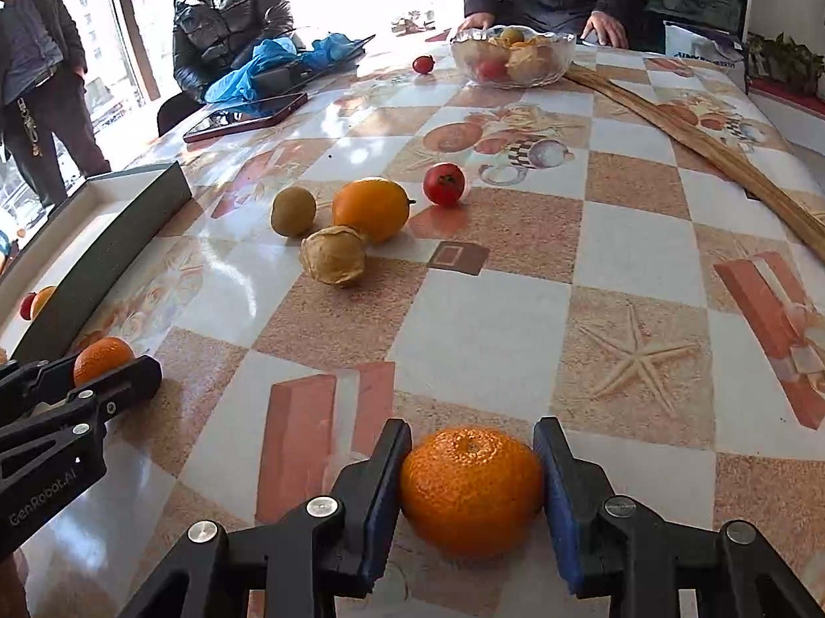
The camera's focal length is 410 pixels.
[request] Would it be correct to say the mandarin at (473,486) sits farther from the lens than the brown ball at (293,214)?
[reply] No.
[request] If a cursor that belongs on the brown ball sat on the mandarin at (473,486) instead, which way would it be off, left or right?
[reply] Right.
[request] Interpolating halfway from the brown ball toward the tomato at (443,182), is the new point to the left or right of where you started?
[reply] Right.
[request] If a banner gradually covered the image from the bottom up, which of the mandarin at (473,486) or the tomato at (443,182) would be hidden first?
[reply] The mandarin.
